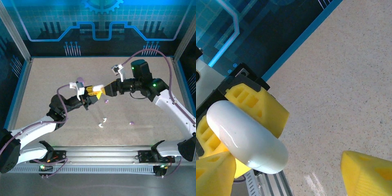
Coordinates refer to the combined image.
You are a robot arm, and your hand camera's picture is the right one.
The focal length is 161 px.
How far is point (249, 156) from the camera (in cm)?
8.1
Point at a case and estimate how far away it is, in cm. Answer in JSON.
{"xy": [246, 137], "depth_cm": 8.3}
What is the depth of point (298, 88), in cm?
57.4
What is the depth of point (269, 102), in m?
0.115
